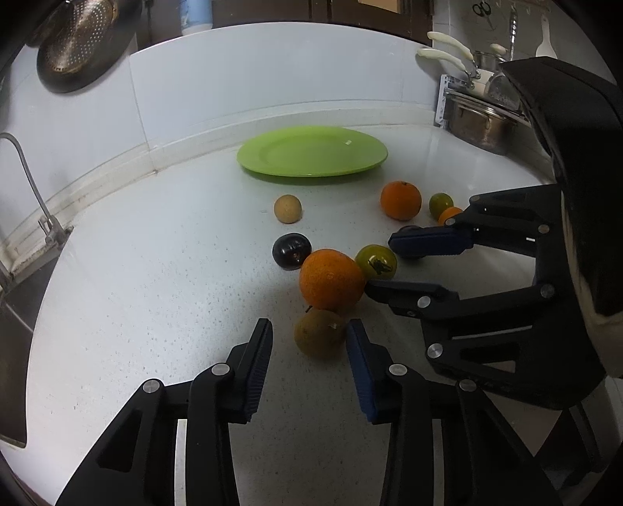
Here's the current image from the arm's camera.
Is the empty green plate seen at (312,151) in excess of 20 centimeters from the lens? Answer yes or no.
Yes.
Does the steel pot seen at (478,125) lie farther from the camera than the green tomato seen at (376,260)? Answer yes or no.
Yes.
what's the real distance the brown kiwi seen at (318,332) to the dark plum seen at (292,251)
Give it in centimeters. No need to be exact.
Roughly 7 centimeters.
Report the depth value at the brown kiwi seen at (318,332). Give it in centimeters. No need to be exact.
Roughly 12 centimeters.
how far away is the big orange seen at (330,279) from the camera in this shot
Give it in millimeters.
Close to 130 millimeters.
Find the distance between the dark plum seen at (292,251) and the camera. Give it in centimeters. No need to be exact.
Estimated at 16 centimeters.
